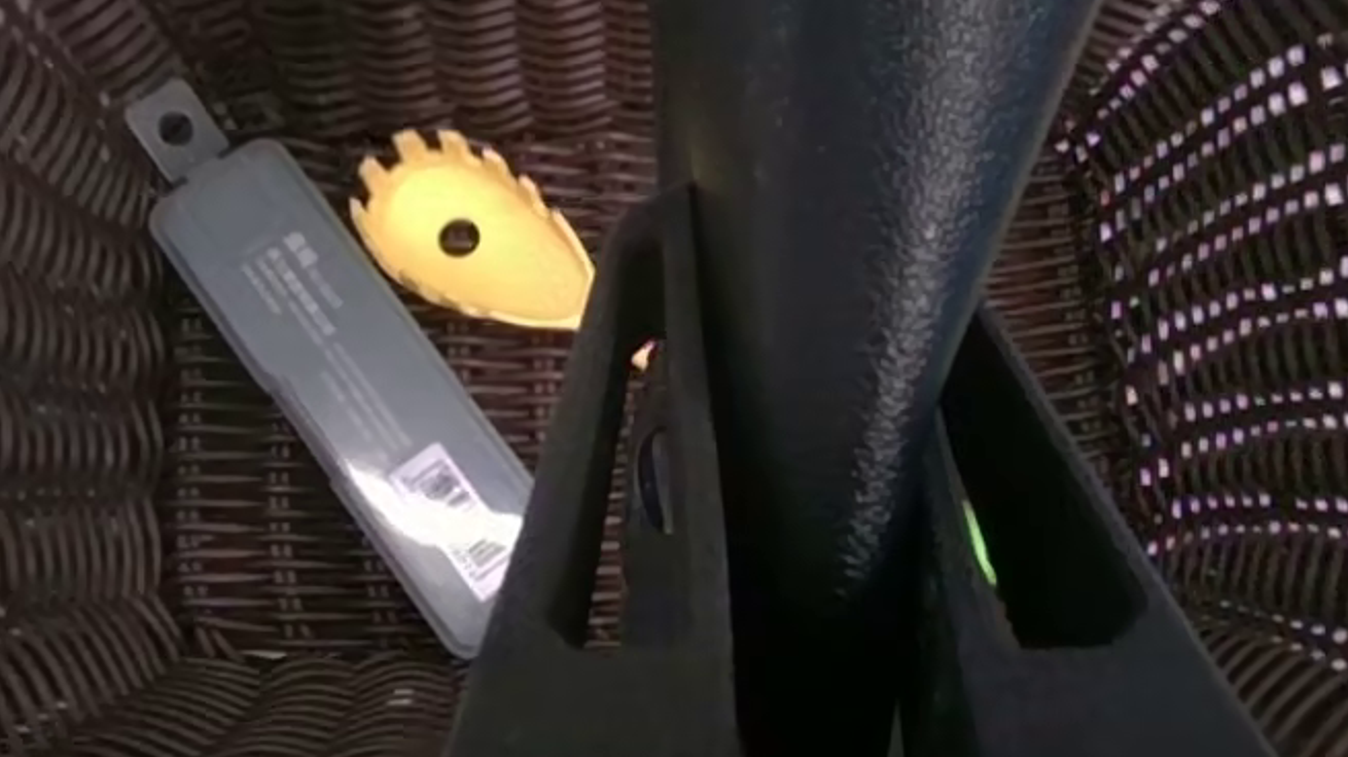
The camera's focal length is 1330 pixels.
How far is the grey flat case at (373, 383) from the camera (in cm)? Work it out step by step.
Physical span ≈ 3.5 cm
Edges: (300, 436), (430, 342)
Span in the image = √((430 − 300)² + (436 − 342)²) = 160 px
Depth = focal length × physical span / span in the image = 1330 × 3.5 / 160 = 29.1 cm
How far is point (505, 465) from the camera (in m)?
0.294
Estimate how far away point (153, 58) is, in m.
0.294
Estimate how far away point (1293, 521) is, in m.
0.277
